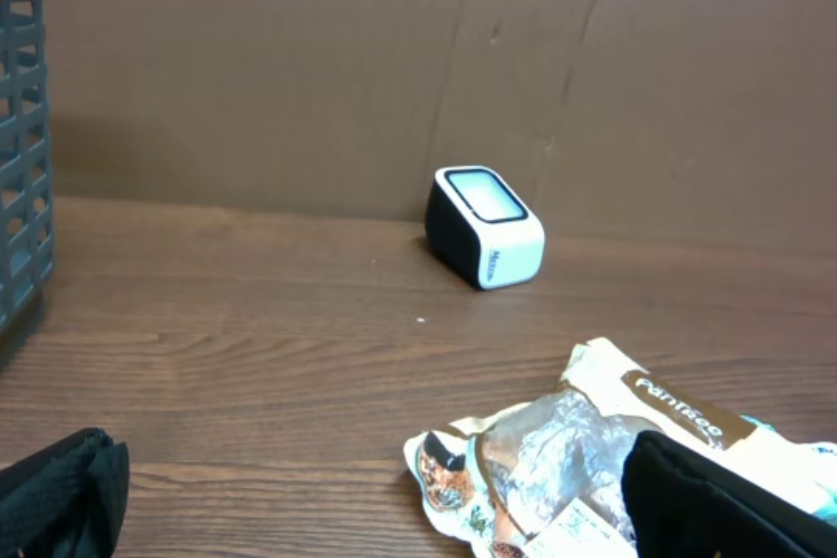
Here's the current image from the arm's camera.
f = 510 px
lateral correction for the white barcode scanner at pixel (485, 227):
Right.
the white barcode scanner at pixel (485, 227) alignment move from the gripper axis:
12.5 cm right and 9.7 cm down.
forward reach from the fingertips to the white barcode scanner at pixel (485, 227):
39.6 cm.
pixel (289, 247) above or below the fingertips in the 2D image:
Above.
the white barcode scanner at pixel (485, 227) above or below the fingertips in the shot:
Above.
